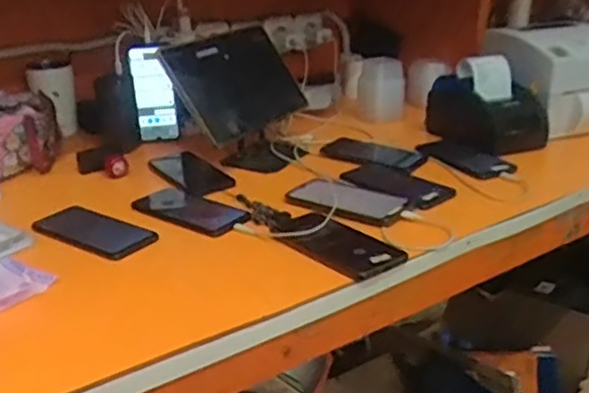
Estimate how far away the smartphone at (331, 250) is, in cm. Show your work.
Edges: (270, 228), (407, 260)
Real span parallel to the image plane ~ 16.9 cm
Apparent span = sqrt((407 - 270)**2 + (260 - 228)**2) = 141 px
Focal length ~ 650 px
Depth = focal length * real span / apparent span = 650 * 16.9 / 141 = 77.9 cm
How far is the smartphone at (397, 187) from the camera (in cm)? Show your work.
Edges: (340, 177), (455, 194)
Real span parallel to the image plane ~ 16.9 cm
Apparent span = sqrt((455 - 340)**2 + (194 - 177)**2) = 116 px
Depth = focal length * real span / apparent span = 650 * 16.9 / 116 = 94.7 cm
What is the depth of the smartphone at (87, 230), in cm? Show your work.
Edges: (31, 225), (158, 238)
Real span parallel to the image plane ~ 16.5 cm
Apparent span = sqrt((158 - 31)**2 + (238 - 225)**2) = 128 px
Depth = focal length * real span / apparent span = 650 * 16.5 / 128 = 83.8 cm
